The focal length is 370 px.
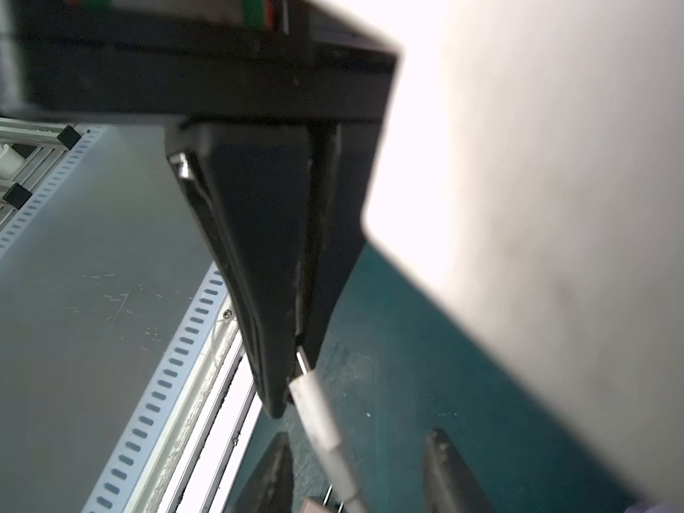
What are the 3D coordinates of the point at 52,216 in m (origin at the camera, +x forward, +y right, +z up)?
(0.584, -0.446, 0.058)

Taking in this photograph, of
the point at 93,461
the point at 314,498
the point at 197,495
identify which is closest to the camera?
the point at 314,498

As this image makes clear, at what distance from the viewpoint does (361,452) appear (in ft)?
1.058

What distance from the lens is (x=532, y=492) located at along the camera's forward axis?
0.926 ft

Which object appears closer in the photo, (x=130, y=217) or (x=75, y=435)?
(x=75, y=435)

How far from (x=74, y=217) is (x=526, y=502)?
654 millimetres

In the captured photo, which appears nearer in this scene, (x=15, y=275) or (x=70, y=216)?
(x=15, y=275)

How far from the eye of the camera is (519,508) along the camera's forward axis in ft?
0.916

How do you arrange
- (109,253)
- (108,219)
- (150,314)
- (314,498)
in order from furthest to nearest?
(108,219) → (109,253) → (150,314) → (314,498)

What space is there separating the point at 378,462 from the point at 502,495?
96 millimetres

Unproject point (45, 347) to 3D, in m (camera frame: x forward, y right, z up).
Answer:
(0.459, -0.355, -0.101)

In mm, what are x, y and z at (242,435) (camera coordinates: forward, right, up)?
(355, -92, -155)

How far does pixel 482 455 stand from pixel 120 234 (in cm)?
51.4

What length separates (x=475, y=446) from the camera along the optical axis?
0.305 meters

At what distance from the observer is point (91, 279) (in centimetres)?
49.8

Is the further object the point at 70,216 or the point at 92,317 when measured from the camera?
the point at 70,216

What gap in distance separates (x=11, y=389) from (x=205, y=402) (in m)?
0.249

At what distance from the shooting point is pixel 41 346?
460 millimetres

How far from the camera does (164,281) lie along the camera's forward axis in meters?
0.468

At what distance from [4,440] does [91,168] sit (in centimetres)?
39.0

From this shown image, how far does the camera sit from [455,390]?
0.330 metres

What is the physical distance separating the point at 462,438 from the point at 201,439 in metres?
0.240

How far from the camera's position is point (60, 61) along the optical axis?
0.049m
